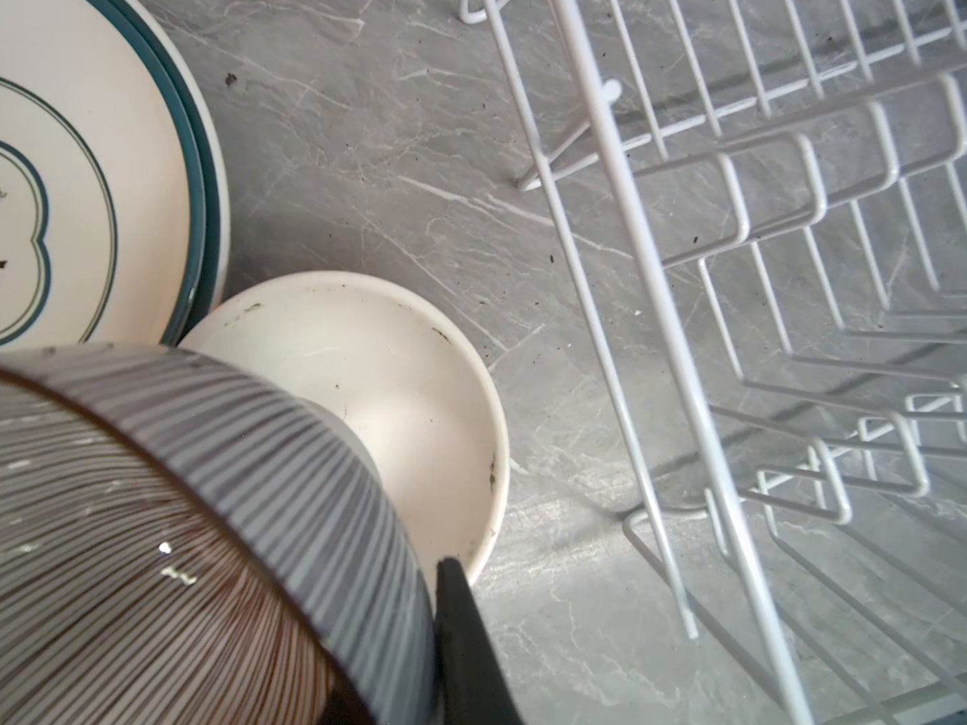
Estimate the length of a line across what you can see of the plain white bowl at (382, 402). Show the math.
Physical size ≈ 10.5 cm
Opposite edges: (265, 281), (503, 519)
Apparent size = √((503 - 265)² + (519 - 281)²) = 337 px
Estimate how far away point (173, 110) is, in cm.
15.7
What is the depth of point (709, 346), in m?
0.22
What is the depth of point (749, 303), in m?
0.22
